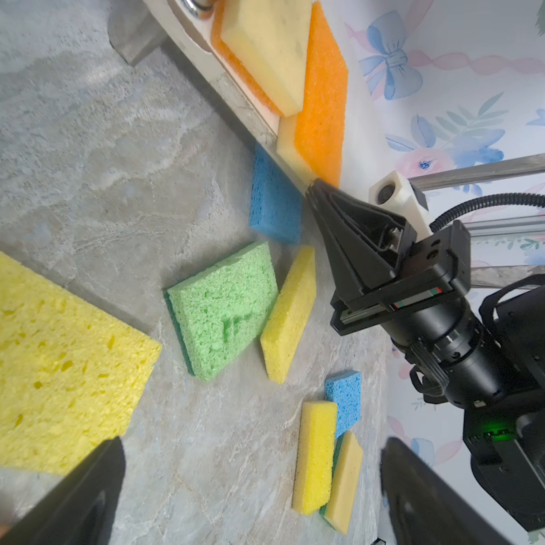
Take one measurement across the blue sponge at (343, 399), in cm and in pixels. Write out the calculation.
Actual size ≈ 8.4 cm
Endpoints: (342, 373), (345, 431)
Apparent size = √((345 − 342)² + (431 − 373)²) = 58 px
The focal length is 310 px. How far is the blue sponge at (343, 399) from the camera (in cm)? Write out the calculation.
Depth = focal length × actual size ÷ apparent size = 310 × 8.4 ÷ 58 = 44.9 cm
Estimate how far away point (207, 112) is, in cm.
25.6
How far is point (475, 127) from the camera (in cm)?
57.3
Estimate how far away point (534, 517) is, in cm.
21.7
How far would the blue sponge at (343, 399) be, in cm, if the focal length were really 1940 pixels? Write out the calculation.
Depth = focal length × actual size ÷ apparent size = 1940 × 8.4 ÷ 58 = 281.0 cm
